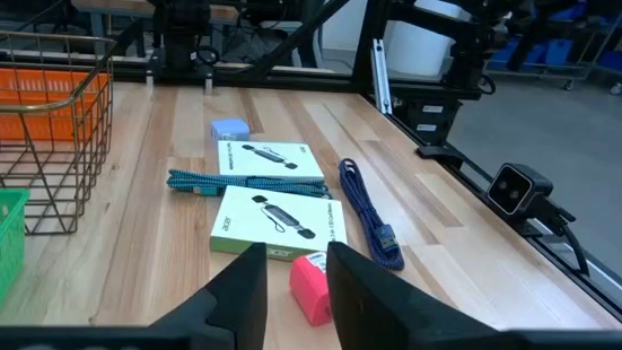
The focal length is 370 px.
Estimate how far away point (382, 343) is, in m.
0.068
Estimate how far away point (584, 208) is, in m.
2.162
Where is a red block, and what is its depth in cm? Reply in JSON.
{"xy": [307, 288], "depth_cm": 25.2}
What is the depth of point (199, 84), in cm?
69.0
